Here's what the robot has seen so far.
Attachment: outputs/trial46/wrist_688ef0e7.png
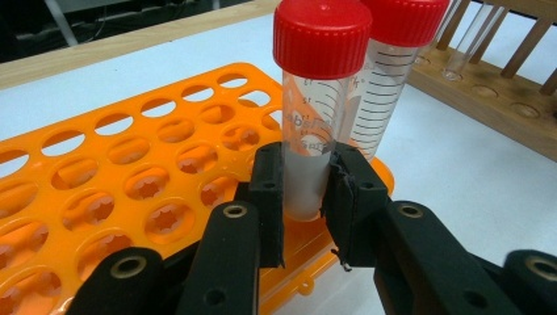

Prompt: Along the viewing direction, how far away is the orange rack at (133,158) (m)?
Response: 0.128m

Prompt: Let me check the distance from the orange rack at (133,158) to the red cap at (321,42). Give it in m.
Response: 0.110m

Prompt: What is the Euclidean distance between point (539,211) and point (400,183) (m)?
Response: 0.081m

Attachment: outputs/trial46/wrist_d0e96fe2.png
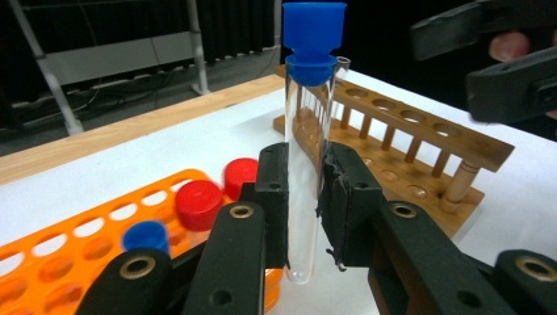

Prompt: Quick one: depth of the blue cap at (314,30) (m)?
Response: 0.062m

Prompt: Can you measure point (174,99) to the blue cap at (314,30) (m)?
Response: 1.908m

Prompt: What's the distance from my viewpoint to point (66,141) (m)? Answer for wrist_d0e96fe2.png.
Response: 0.387m

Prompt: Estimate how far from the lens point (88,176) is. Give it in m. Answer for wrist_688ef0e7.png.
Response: 0.122m

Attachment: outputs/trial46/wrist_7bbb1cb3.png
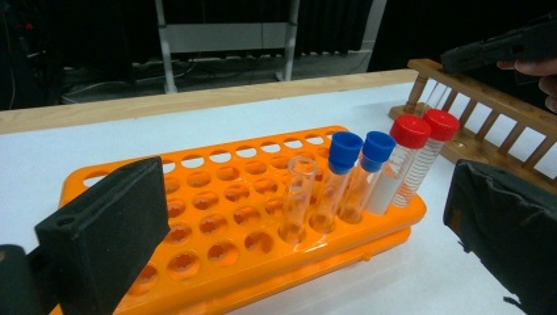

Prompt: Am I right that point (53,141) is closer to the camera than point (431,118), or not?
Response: No

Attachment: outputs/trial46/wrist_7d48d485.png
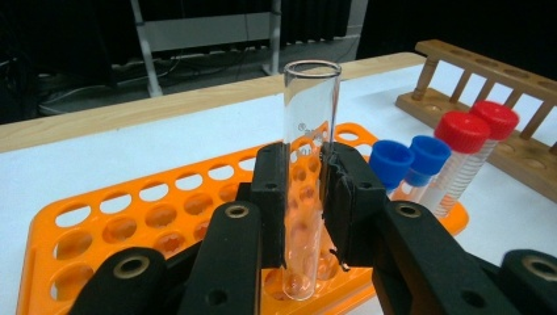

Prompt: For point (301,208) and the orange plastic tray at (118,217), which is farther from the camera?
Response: The orange plastic tray at (118,217)

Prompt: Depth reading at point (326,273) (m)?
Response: 0.139m

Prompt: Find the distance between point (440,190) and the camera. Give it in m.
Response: 0.149m

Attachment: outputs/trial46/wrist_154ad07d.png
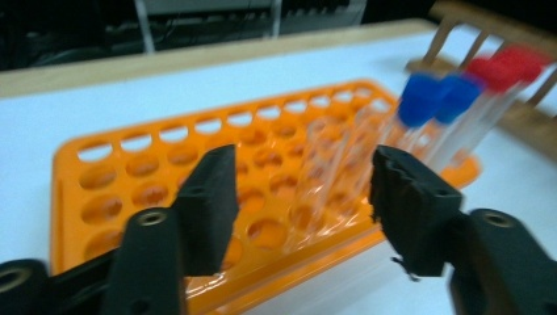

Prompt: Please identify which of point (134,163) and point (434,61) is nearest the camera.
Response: Point (134,163)

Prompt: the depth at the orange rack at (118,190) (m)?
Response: 0.147m

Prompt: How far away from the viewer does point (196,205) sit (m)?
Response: 0.072m

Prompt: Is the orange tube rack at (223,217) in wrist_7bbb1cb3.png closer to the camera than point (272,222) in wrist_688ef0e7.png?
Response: No

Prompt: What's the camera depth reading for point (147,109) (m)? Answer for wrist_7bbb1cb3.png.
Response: 0.412m

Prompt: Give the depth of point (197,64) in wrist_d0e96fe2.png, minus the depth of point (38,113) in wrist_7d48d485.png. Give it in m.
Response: 0.330m

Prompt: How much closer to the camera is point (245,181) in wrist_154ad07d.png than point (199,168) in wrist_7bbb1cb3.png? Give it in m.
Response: 0.062m

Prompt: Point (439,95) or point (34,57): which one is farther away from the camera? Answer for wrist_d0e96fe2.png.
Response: Point (34,57)

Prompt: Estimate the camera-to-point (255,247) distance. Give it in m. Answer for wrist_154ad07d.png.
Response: 0.132m

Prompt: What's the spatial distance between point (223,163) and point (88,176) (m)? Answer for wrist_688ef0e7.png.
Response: 0.058m

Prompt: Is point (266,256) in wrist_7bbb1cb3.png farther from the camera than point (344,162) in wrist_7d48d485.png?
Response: Yes

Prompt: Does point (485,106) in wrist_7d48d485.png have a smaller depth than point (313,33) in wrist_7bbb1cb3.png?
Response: Yes

